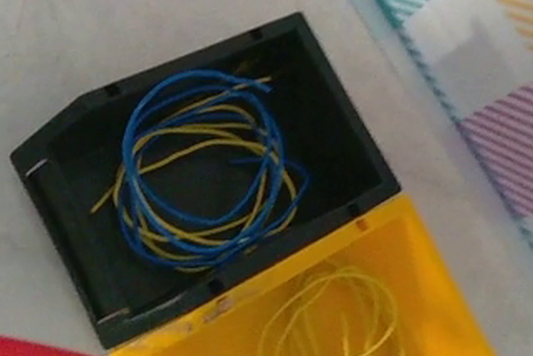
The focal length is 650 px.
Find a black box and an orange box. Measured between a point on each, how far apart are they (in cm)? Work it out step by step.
Black box: at (78, 199), depth: about 38.4 cm
Orange box: at (434, 307), depth: about 36.9 cm
Gap in the image plane: about 21.4 cm
Depth gap = 38.4 - 36.9 = 1.5 cm
Straight-line distance = sqrt(gap in the image plane^2 + depth gap^2) = sqrt(21.4^2 + 1.5^2) = 21.5 cm
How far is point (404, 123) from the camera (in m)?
0.474
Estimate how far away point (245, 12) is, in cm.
46.3
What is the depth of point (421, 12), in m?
0.489
